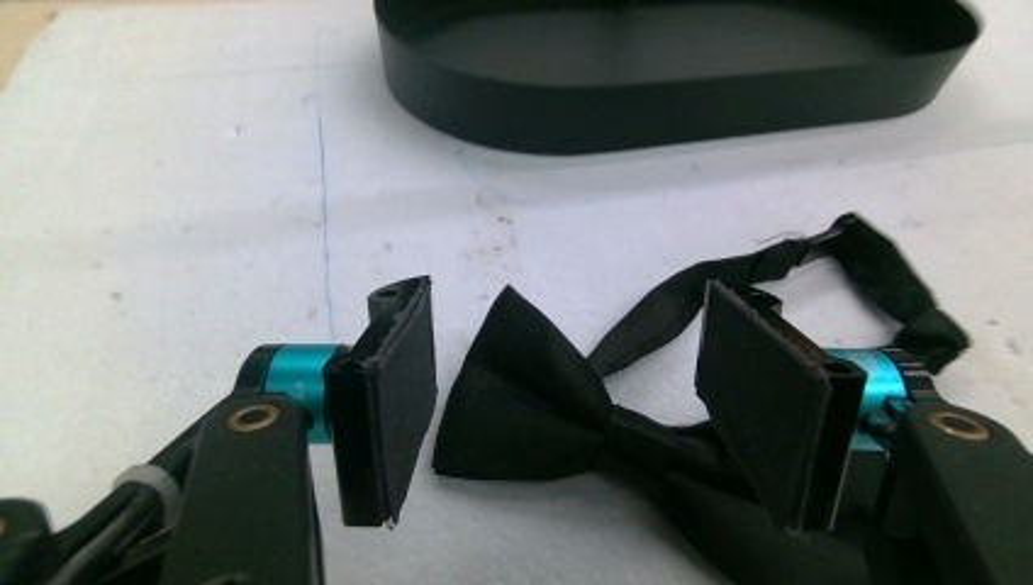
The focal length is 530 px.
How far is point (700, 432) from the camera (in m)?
0.109
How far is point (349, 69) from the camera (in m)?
0.252
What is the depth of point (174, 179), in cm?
19.3
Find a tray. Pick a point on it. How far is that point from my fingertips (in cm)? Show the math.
Where the fingertips would meet: pixel (561, 327), depth ≈ 11.4 cm
Tray: pixel (668, 88), depth ≈ 20.1 cm
Ahead = object depth - fingertip depth = 20.1 - 11.4 = 8.7 cm
Right of the fingertips ≈ 4.8 cm
Down from the fingertips ≈ -8.5 cm
Total distance = sqrt(ahead^2 + right^2 + down^2) = sqrt(8.7^2 + 4.8^2 + (-8.5)^2) = 13.1 cm
